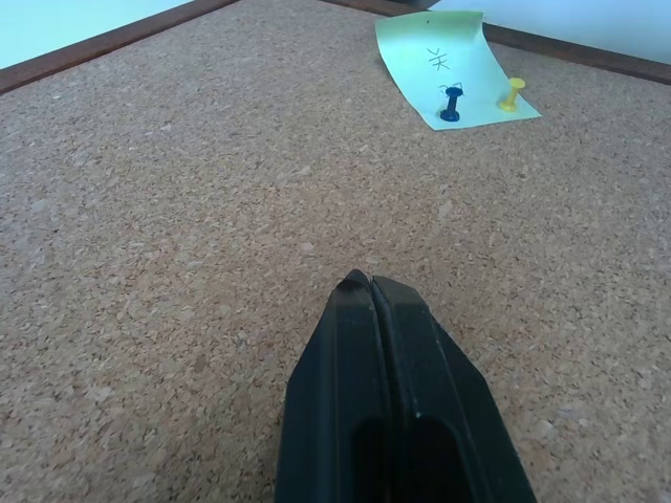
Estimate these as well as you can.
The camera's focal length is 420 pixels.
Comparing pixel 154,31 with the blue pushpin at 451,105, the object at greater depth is pixel 154,31.
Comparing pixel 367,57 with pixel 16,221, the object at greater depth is pixel 367,57.
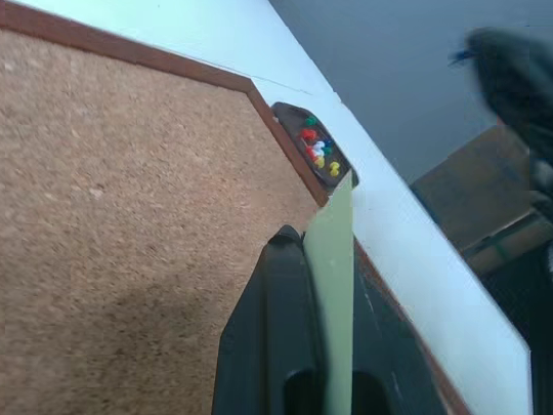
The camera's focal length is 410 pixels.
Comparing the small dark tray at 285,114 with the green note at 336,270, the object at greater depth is the small dark tray.
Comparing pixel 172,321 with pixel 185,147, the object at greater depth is pixel 185,147.
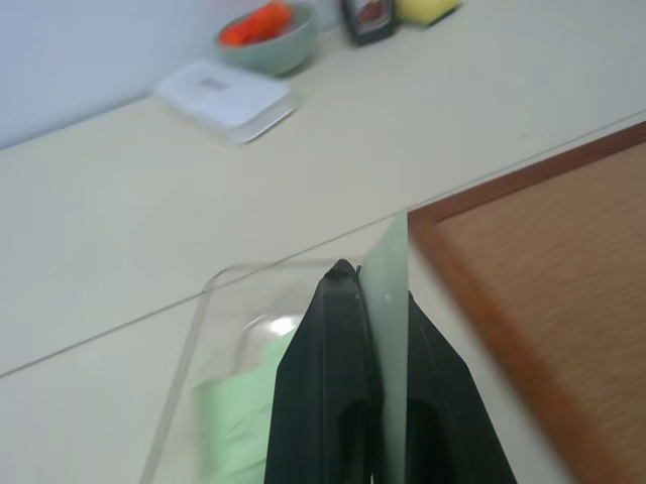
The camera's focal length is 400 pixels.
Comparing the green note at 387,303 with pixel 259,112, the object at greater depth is pixel 259,112.
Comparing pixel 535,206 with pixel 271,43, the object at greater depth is pixel 271,43.
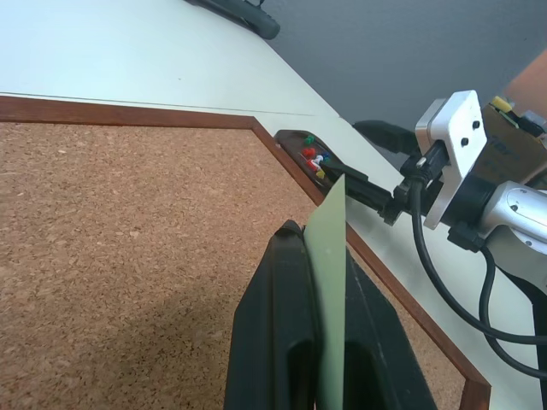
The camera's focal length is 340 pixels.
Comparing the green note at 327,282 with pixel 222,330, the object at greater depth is pixel 222,330.
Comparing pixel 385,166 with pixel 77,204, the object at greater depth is pixel 385,166.
